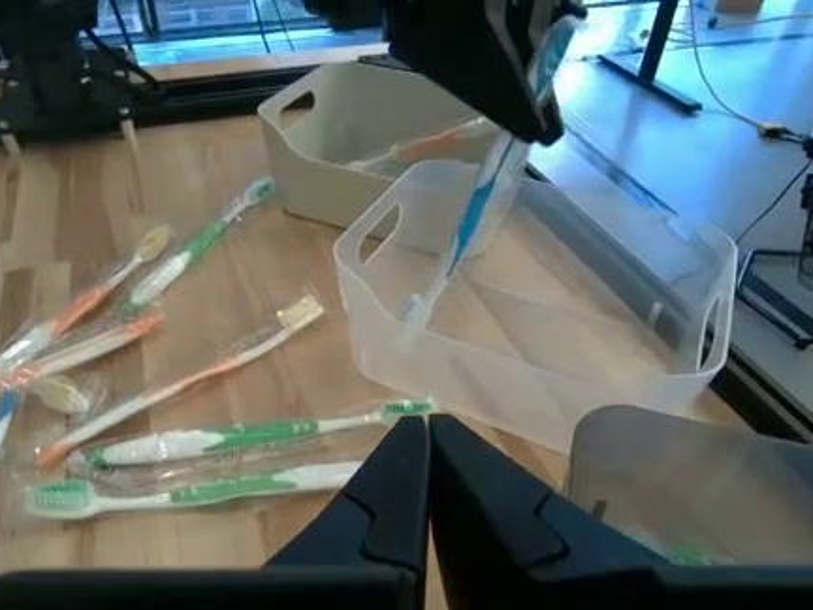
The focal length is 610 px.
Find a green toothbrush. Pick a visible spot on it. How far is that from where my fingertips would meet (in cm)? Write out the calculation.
Where the fingertips would meet: at (436, 433), depth ≈ 10.9 cm
Green toothbrush: at (174, 445), depth ≈ 31.7 cm
Ahead = object depth - fingertip depth = 31.7 - 10.9 = 20.8 cm
Right of the fingertips ≈ -11.6 cm
Down from the fingertips ≈ 4.2 cm
Total distance = √(ahead² + right² + down²) = √(20.8² + (-11.6)² + 4.2²) = 24.2 cm
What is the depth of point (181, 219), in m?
0.491
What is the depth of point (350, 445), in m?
0.325
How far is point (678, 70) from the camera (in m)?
3.181
